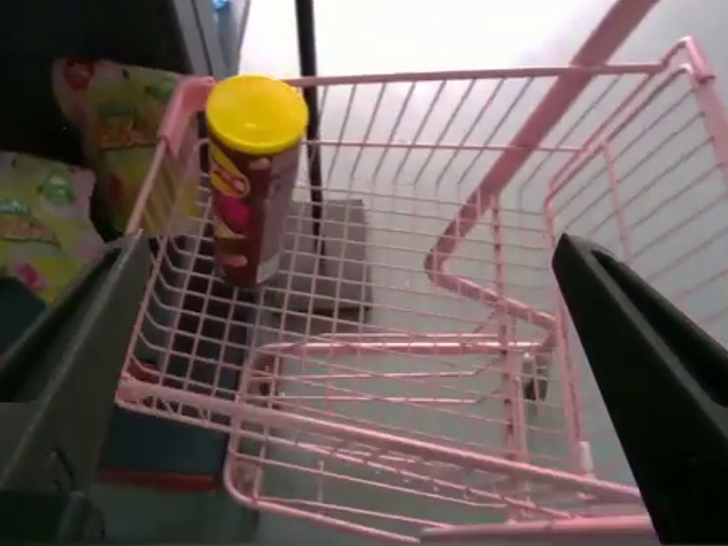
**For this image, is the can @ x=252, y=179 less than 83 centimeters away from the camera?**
yes

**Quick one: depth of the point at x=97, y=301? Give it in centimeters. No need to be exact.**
Somewhere near 9 centimeters.

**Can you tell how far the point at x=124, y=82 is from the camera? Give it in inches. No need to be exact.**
Around 21 inches.

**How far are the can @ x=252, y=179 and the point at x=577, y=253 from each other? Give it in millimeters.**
Around 289 millimeters.

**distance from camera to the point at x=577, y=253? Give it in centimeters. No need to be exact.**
Somewhere near 12 centimeters.

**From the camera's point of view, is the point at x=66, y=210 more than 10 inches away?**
yes

